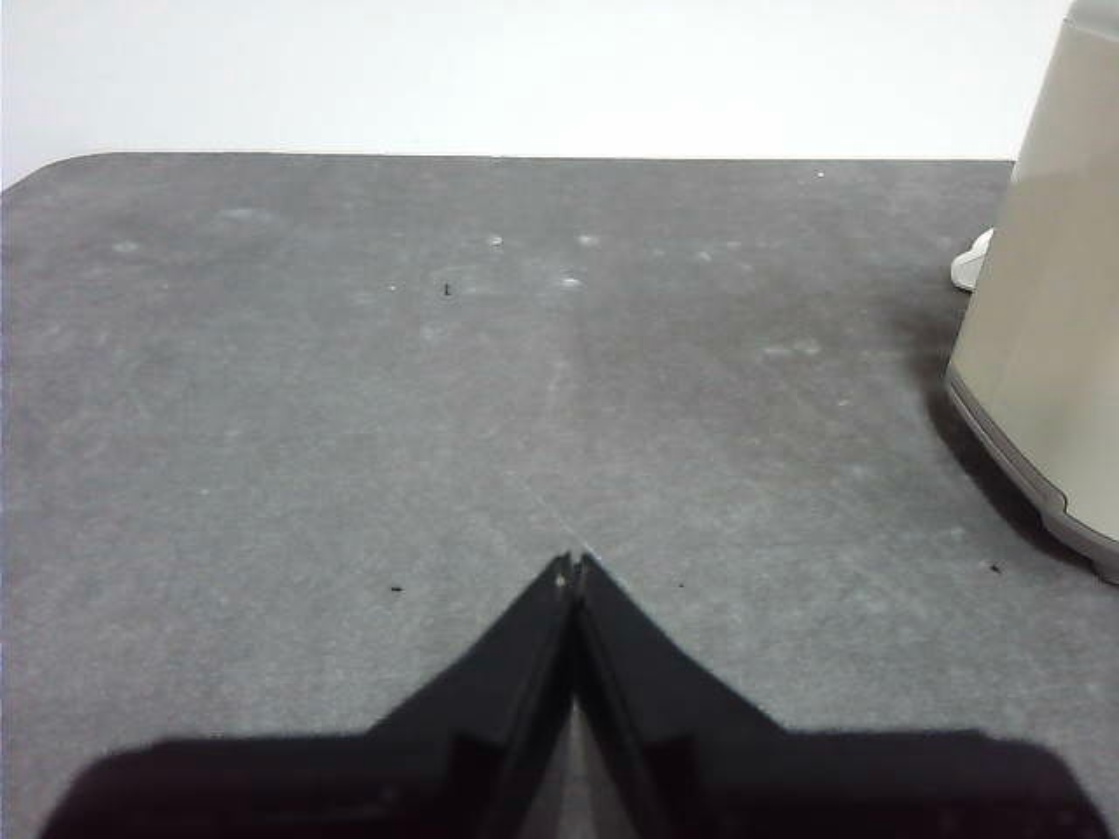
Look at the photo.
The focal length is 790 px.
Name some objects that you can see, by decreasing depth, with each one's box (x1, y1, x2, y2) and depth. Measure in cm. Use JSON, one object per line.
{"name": "white plastic object", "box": [951, 229, 993, 292], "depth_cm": 49.8}
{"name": "beige plastic container", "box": [946, 0, 1119, 584], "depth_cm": 29.9}

